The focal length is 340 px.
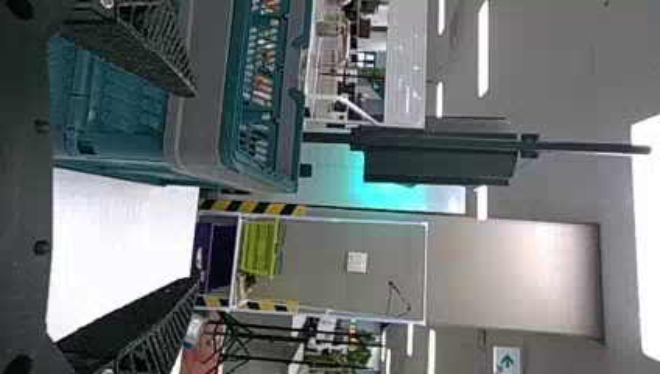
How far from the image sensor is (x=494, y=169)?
5.223 ft

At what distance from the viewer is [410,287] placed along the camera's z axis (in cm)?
219.6

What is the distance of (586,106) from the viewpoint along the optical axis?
2406mm

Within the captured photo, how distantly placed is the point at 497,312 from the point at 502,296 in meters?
0.102

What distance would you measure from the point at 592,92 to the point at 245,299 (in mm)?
2720

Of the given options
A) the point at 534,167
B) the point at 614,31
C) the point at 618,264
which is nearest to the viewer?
the point at 618,264

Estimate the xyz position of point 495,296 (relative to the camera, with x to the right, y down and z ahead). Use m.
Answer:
(1.027, 0.711, 2.147)

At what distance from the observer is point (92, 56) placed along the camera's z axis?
0.974 ft

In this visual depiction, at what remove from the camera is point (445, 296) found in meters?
2.174

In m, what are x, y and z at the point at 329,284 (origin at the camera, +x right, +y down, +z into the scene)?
(-0.038, 0.650, 2.226)

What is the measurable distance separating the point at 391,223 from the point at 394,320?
561mm

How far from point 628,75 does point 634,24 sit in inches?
12.09

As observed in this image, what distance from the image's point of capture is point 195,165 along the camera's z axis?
28.5cm

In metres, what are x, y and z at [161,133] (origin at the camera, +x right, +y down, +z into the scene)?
(-0.148, -0.045, 0.287)

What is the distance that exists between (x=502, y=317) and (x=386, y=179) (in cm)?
126.8

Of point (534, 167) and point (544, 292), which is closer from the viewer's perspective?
point (544, 292)

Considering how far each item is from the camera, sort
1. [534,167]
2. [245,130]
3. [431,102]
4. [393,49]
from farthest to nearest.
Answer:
[431,102] → [534,167] → [393,49] → [245,130]

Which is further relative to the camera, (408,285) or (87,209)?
(408,285)

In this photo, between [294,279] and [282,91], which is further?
[294,279]

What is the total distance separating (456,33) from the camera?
5.744m

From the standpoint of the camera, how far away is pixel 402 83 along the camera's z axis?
1633mm

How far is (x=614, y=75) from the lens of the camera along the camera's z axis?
216.1 cm

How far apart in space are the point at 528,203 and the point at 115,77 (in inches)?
131.54
